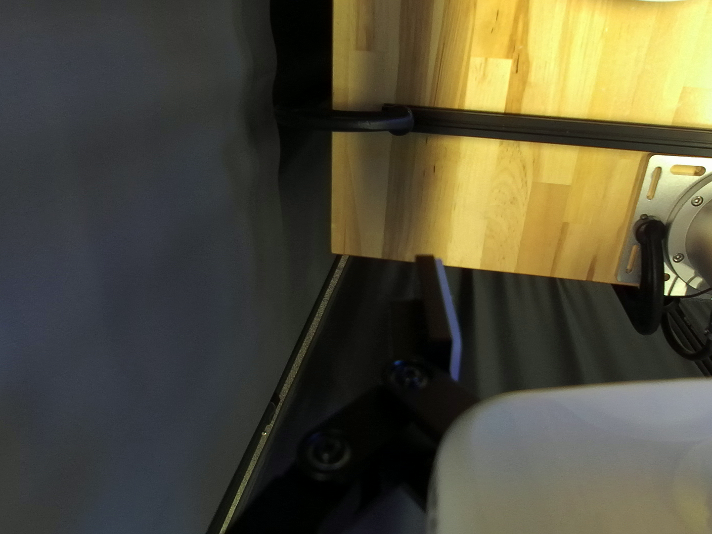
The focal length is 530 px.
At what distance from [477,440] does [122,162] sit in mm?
358

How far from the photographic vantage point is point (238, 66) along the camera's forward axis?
50.9cm

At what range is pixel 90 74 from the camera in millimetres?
331

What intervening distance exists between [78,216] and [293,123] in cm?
18.7

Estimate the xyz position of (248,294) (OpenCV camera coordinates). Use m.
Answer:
(-0.118, 0.031, 0.586)

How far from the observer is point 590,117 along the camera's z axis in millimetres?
451

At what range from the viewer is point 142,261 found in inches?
15.75

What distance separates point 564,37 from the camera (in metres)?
0.428

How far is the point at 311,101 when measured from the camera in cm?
51.8

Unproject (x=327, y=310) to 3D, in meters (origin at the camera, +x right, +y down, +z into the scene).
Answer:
(-0.042, 0.065, 0.775)

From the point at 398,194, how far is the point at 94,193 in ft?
0.884

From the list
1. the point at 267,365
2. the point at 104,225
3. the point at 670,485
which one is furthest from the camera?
the point at 267,365

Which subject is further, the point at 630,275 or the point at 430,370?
the point at 630,275

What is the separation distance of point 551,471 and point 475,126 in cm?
43.2

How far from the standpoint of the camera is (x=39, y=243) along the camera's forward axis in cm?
30.8

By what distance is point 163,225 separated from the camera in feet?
1.386

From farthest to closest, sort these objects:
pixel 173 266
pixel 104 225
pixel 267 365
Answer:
pixel 267 365
pixel 173 266
pixel 104 225

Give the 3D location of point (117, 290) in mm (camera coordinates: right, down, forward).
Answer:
(-168, 17, 376)

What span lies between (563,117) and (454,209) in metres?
0.125

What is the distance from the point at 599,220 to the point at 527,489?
18.66 inches

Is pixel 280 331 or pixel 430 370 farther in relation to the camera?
pixel 280 331

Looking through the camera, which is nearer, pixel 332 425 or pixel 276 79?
pixel 332 425

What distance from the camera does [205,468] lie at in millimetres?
536
